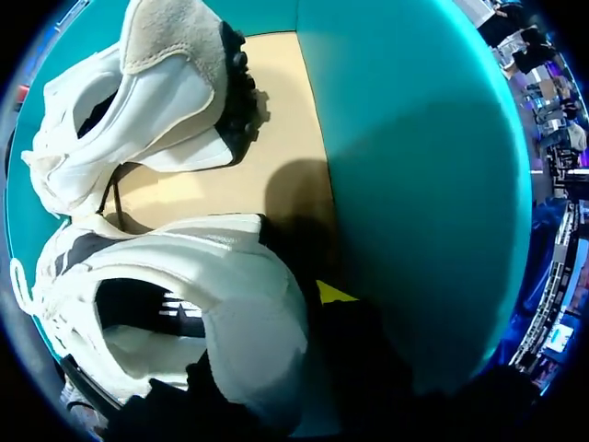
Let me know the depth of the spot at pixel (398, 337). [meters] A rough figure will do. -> The camera is 0.07 m from the spot at pixel (398, 337).
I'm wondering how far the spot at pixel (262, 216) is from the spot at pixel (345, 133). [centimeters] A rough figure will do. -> Approximately 8 cm.
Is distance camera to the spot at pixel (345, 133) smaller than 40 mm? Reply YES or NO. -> NO
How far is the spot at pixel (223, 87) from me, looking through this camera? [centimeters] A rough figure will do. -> 8 cm.
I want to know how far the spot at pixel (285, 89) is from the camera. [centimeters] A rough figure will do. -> About 14 cm from the camera.
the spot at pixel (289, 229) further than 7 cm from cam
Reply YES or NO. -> YES
